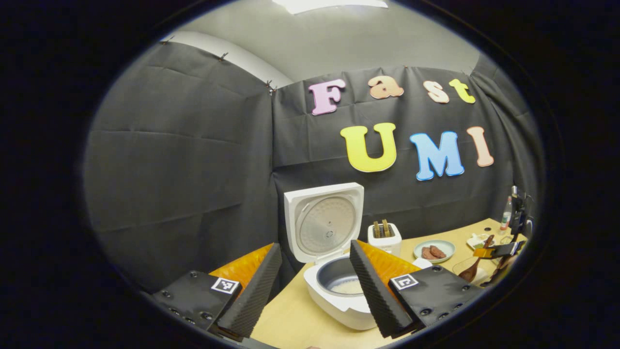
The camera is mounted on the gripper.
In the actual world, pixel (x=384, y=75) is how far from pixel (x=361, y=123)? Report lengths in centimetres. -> 54.4cm.
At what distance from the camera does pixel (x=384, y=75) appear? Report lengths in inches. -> 33.6in.
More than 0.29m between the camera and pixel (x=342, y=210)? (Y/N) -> Y.
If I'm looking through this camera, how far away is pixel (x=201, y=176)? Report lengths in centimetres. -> 64.2cm.
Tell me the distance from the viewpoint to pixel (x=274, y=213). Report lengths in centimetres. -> 112.5cm.
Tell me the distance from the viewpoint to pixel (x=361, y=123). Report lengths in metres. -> 0.938m.
